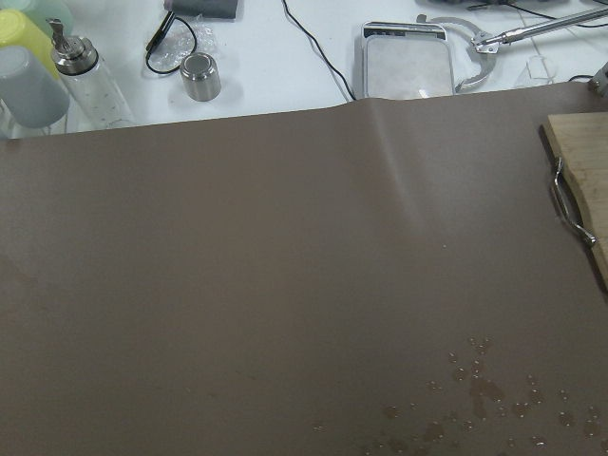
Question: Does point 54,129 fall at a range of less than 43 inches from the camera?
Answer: Yes.

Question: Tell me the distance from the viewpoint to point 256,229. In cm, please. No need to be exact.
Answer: It's about 51 centimetres away.

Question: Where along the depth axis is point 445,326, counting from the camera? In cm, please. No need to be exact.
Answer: 47 centimetres from the camera.

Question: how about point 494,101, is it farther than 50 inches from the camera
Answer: No.

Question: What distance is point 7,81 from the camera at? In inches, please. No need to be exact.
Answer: Roughly 21 inches from the viewpoint.

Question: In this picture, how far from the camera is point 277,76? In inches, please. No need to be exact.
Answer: It's 29 inches away.

